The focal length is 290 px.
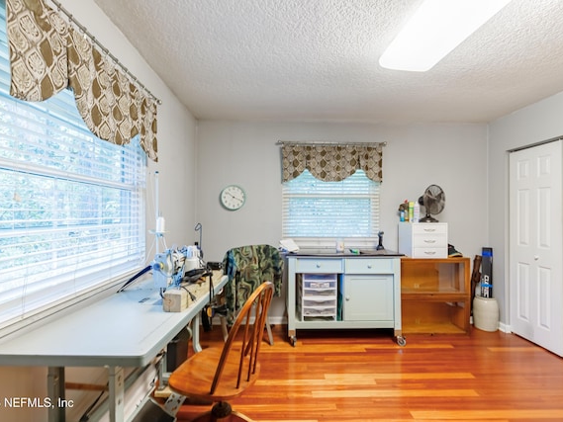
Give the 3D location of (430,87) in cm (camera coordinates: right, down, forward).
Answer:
(127, -106, 249)

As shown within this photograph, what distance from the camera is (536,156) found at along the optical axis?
287cm

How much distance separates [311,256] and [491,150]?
2.53 meters

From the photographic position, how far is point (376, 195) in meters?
3.47

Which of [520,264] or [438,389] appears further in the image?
[520,264]

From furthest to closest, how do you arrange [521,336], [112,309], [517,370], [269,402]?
[521,336], [517,370], [269,402], [112,309]

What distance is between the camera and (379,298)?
295cm

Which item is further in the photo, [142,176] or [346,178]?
[346,178]

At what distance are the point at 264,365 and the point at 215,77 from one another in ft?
7.89

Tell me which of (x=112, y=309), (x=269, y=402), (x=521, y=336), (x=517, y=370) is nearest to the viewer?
(x=112, y=309)

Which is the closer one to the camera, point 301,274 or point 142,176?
point 142,176

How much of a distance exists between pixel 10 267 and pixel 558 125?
394 centimetres

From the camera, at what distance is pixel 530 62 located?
2086 mm

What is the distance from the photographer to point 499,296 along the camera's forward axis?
3.30 metres

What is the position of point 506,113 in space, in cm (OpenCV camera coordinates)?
(242, -106, 315)

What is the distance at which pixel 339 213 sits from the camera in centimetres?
345

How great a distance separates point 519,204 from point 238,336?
323 cm

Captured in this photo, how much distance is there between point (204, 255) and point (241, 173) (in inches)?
42.1

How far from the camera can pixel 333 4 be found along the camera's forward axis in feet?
4.95

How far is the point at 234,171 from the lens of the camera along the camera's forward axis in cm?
343

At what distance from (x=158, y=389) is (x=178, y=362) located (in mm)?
216

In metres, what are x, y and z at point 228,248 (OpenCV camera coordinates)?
(-0.63, 0.44, 3.43)

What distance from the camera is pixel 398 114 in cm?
319
